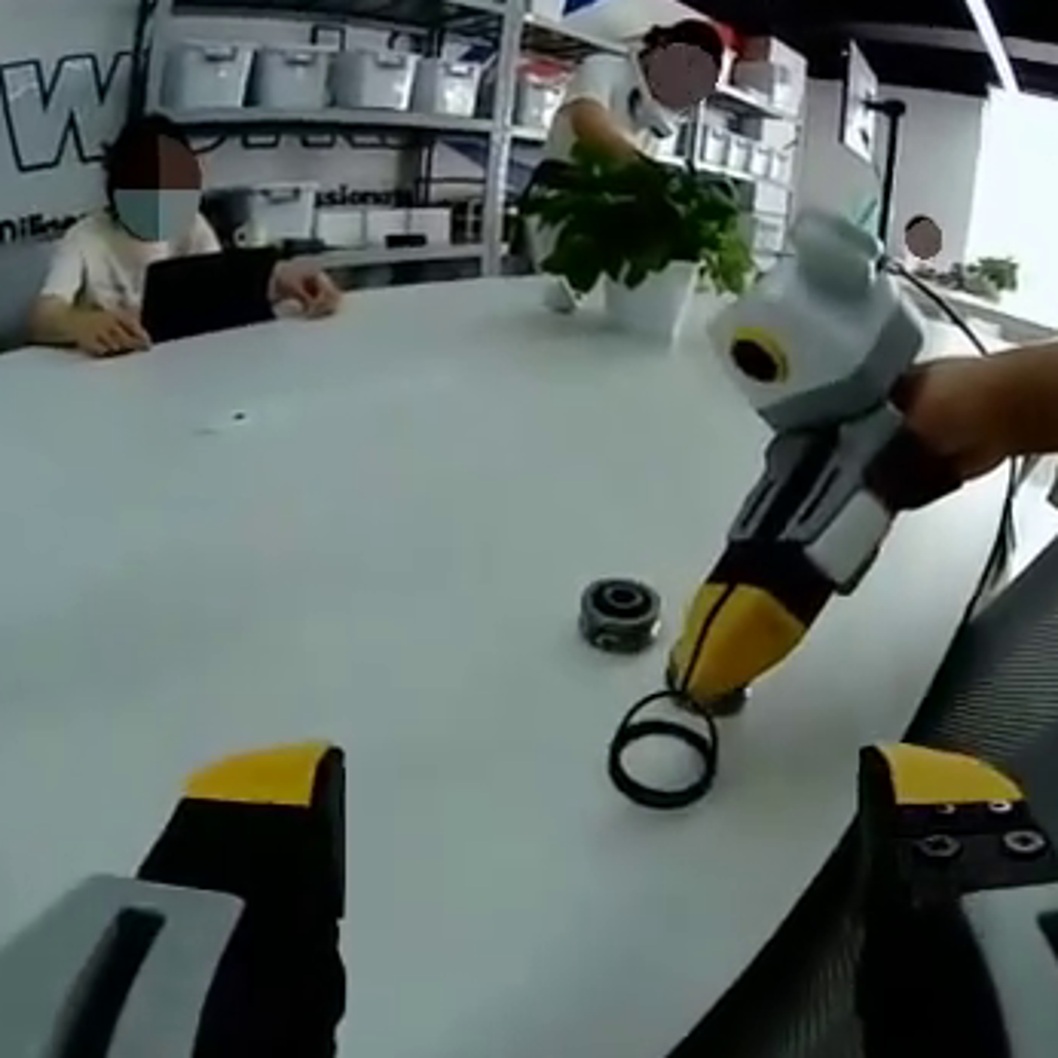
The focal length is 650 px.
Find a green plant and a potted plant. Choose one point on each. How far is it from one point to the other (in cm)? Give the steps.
Green plant: pixel (628, 218), depth ≈ 91.6 cm
Potted plant: pixel (989, 279), depth ≈ 374.6 cm
Offset in the image plane ≈ 260.0 cm
Depth offset = 374.6 - 91.6 = 283.0 cm
Distance = √(offset in the image plane² + depth offset²) = √(260.0² + 283.0²) = 384.3 cm
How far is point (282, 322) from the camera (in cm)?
91.9
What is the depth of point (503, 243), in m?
2.726
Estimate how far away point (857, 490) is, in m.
0.224
